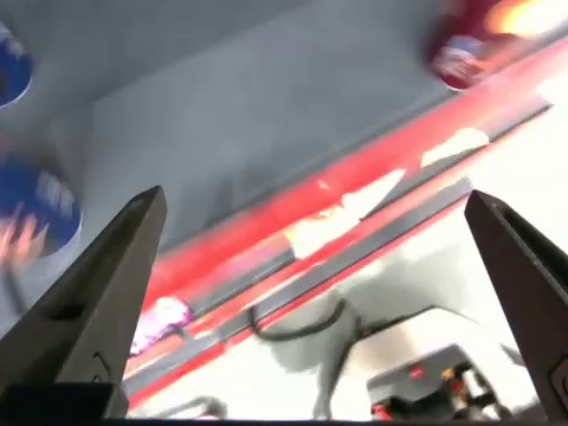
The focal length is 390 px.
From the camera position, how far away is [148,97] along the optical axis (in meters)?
0.314

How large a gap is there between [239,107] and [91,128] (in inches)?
4.64

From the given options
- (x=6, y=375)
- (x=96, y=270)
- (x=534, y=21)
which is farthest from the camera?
(x=534, y=21)

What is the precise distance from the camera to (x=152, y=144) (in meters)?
0.300

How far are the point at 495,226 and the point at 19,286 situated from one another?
0.296 metres

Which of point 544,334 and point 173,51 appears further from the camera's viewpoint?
point 173,51

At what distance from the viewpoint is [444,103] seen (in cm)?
30.6

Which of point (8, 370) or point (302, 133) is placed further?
point (302, 133)

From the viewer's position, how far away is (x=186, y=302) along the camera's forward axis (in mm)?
284

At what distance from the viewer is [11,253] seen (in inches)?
8.77

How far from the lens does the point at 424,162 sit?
1.023ft

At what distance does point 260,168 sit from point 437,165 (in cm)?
14.7

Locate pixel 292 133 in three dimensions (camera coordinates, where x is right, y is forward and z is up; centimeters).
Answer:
(0.8, 29.9, 6.2)

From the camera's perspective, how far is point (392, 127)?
0.298 meters

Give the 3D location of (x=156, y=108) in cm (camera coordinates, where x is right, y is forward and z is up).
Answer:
(-10.2, 31.1, 8.4)

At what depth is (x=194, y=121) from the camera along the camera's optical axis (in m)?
0.306

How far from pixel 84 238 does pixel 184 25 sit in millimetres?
200

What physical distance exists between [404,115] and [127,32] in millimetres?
247

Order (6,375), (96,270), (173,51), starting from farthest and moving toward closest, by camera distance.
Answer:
(173,51), (96,270), (6,375)

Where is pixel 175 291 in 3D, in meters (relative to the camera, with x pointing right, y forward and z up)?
(-0.077, 0.275, -0.056)

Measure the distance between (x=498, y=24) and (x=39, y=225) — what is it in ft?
1.020

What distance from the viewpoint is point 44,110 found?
0.310 m

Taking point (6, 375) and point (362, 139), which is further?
point (362, 139)
